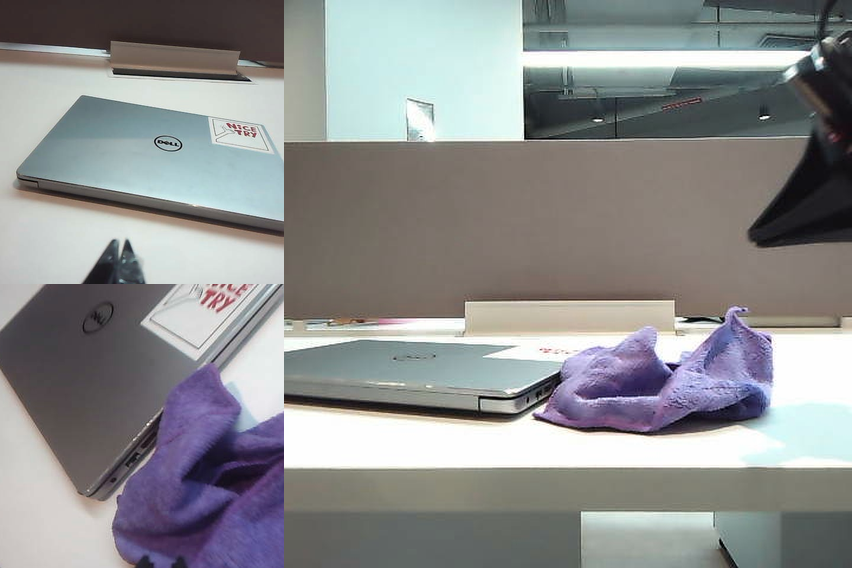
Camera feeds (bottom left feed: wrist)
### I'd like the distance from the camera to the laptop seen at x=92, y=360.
It's roughly 376 millimeters from the lens.

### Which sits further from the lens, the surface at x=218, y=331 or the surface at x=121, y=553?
That's the surface at x=218, y=331.

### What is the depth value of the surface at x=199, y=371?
263 millimeters or so.

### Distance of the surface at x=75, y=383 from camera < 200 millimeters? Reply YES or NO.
NO

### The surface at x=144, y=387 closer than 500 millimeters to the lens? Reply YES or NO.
YES

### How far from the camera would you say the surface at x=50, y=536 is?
Maybe 326 millimeters.

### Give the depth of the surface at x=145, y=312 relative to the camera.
363 millimeters or so.

